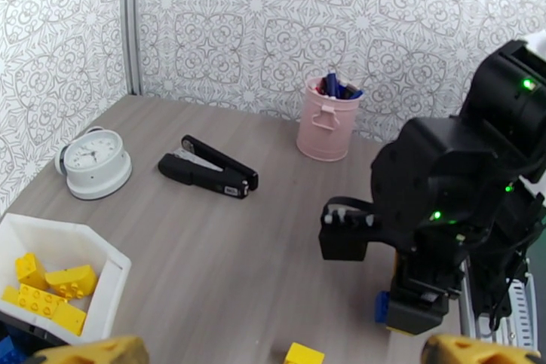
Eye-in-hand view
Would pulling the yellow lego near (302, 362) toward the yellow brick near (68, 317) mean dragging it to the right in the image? No
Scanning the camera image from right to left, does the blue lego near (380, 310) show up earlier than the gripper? Yes
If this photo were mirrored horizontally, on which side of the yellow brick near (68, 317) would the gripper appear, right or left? Left
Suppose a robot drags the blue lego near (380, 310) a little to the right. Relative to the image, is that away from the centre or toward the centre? Away from the centre
